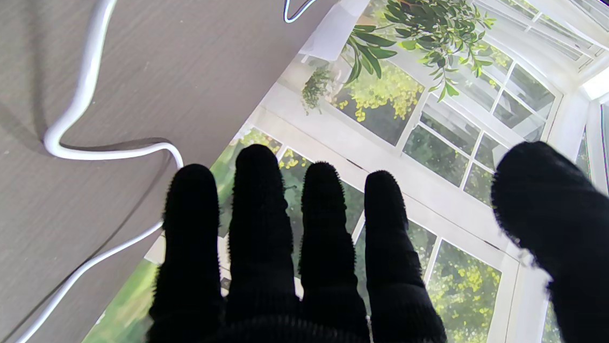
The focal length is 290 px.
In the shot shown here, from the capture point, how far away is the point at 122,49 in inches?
7.81

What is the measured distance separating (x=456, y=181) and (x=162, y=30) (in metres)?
0.648

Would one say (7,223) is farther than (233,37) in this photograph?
No

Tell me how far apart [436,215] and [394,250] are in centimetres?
58.9

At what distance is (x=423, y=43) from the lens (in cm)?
74.1

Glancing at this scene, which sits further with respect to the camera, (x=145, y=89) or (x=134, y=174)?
(x=134, y=174)

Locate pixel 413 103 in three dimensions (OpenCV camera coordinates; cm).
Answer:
(25.8, -16.0, 69.1)

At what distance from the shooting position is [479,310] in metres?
0.588

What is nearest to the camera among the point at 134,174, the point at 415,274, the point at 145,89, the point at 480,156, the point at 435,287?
the point at 415,274

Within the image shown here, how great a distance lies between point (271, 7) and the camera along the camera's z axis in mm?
386

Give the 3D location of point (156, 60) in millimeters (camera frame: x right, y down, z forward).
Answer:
(-117, -87, 235)

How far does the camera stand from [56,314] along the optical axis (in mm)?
304

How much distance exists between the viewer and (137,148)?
0.904 ft

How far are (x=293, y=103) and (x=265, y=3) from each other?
263mm

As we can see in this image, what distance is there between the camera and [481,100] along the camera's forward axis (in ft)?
2.445

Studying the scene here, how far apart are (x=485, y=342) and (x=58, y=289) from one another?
701mm

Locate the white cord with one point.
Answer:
[80,101]

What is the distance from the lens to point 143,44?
21.4 cm
